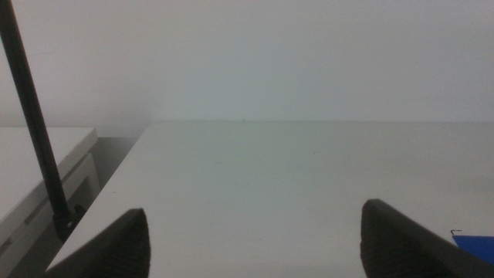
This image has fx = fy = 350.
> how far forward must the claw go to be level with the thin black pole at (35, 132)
Around 29.0 cm
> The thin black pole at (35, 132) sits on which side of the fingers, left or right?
Left
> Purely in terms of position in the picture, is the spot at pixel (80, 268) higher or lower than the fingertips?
Lower
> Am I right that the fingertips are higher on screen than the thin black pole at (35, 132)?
No
